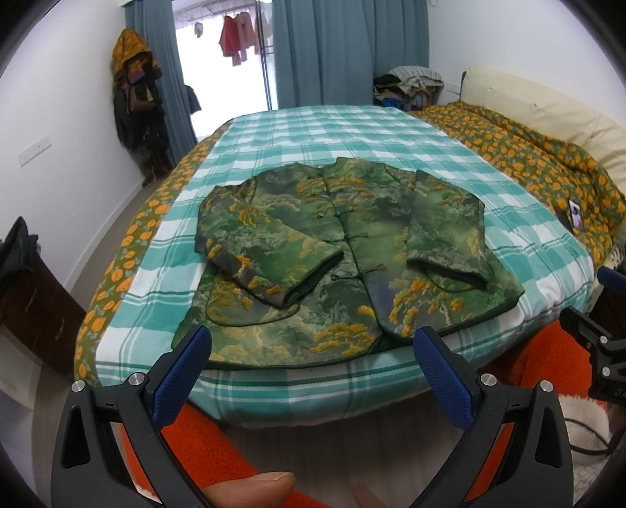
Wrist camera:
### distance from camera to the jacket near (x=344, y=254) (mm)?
It's roughly 389 mm from the lens.

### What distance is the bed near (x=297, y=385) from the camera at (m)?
Maybe 0.262 m.

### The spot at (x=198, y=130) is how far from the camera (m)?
Estimated at 2.518 m.

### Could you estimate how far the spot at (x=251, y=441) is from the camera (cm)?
That's 56.5 cm.

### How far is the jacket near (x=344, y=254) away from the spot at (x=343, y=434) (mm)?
About 554 mm.

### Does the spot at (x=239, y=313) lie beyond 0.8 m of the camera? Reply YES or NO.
NO

